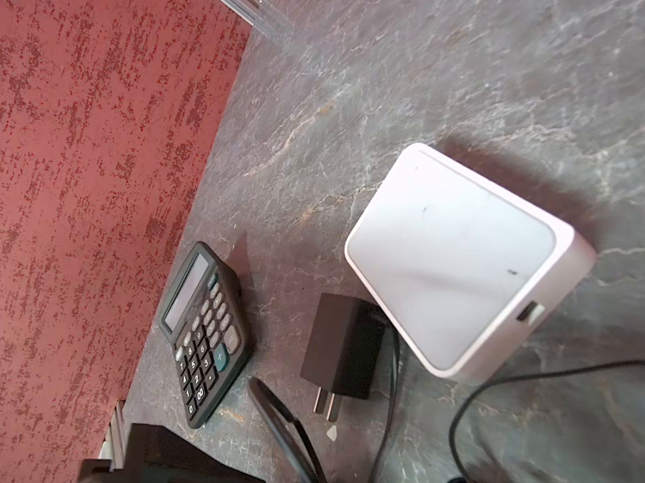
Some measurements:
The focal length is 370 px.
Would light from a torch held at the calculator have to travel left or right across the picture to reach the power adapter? right
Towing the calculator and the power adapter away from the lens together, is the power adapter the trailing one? yes
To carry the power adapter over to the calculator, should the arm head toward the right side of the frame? no
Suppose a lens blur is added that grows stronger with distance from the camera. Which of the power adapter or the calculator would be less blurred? the power adapter
